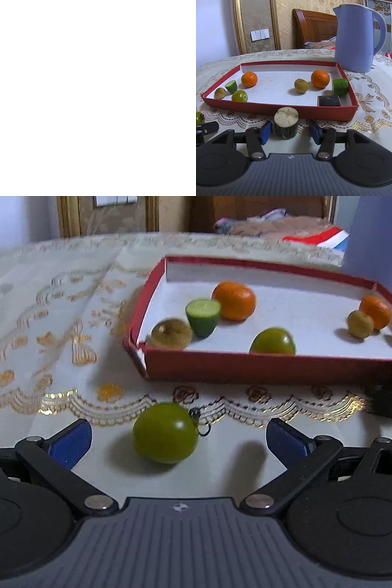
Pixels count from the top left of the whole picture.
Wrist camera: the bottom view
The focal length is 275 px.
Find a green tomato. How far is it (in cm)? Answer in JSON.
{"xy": [165, 432], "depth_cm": 13.2}
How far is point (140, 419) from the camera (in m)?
0.139
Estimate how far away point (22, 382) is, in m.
0.191
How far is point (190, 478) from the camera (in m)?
0.138
